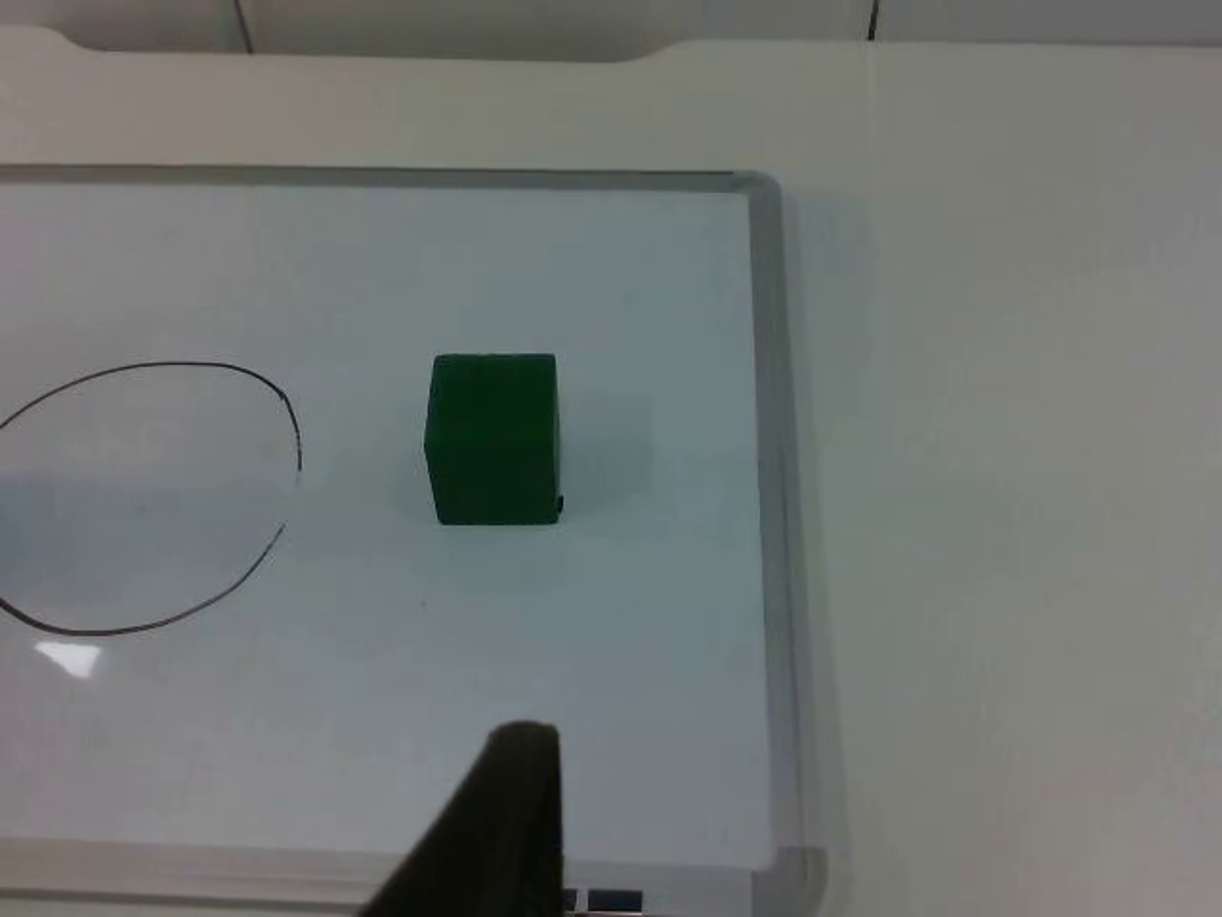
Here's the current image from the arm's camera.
<question>Someone directly behind the camera, looking where it looks, wants to face the hand-drawn black circle. Should they turn right or left?</question>
<answer>left</answer>
<question>If the camera were pointing due south, would the green cube @ x=493, y=409 be west or east of the hand-drawn black circle?</question>
<answer>west</answer>
